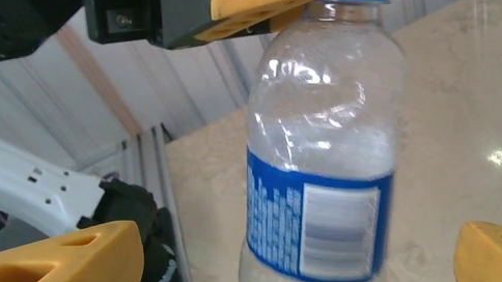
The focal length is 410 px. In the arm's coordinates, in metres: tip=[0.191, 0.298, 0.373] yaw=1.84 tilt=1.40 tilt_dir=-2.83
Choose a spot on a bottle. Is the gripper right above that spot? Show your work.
Bottle: pixel (318, 189)
Where the gripper would land: below the picture
Gap right in the picture: about 0.002 m
Gap up in the picture: about 0.029 m
Picture right, in the arm's axes = (cos(yaw), sin(yaw)) = (cos(1.84), sin(1.84)) = (-0.266, 0.964)
Picture up, in the arm's axes = (-sin(yaw), cos(yaw)) = (-0.964, -0.266)
Move = gap right * picture right + gap up * picture up = 0.002 * (-0.266, 0.964) + 0.029 * (-0.964, -0.266) = (-0.028, -0.006) m
Goal = tip + move = (0.191, 0.298) + (-0.028, -0.006) = (0.163, 0.292) m
Length of the move = sqrt((-0.028)^2 + (-0.006)^2) = 0.029 m
Lined up (within 0.02 m)? 0.029 >= 0.02, so no
